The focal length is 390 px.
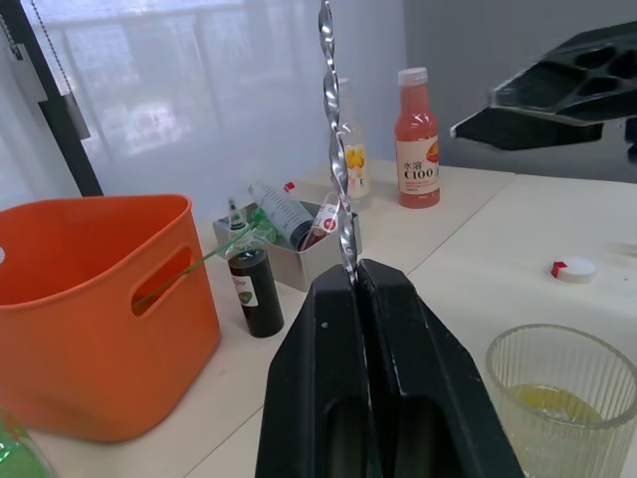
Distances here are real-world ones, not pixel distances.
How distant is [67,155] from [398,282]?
679mm

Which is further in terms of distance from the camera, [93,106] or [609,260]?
[93,106]

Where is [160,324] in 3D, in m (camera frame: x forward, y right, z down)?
(0.306, -0.122, 0.069)

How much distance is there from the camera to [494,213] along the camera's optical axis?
55.4cm

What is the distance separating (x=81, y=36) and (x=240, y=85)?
31.3cm

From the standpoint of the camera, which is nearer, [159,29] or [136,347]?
[136,347]

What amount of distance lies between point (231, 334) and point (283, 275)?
94 millimetres

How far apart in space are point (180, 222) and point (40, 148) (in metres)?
0.44

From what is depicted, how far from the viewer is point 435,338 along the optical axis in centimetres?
6.6

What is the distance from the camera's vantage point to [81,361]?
26.3cm

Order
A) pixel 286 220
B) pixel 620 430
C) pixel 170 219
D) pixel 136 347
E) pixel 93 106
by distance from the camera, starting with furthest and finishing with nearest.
pixel 93 106 → pixel 286 220 → pixel 170 219 → pixel 136 347 → pixel 620 430

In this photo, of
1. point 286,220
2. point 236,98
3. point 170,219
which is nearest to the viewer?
point 170,219

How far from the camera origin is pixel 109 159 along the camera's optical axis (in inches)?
27.02

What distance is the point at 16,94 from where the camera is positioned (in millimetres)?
572

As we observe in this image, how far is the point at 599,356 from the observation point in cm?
20.5

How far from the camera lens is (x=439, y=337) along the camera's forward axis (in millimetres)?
66

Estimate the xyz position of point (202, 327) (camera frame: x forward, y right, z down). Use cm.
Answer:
(36.6, -10.7, 8.5)

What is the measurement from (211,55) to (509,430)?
81.9 centimetres

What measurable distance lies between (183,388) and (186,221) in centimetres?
14.6

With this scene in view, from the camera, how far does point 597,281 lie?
0.39m

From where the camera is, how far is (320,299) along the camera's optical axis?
0.07m

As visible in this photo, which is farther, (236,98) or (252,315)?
(236,98)

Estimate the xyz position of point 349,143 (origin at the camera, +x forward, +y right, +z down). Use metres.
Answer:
(0.593, 0.049, -0.138)
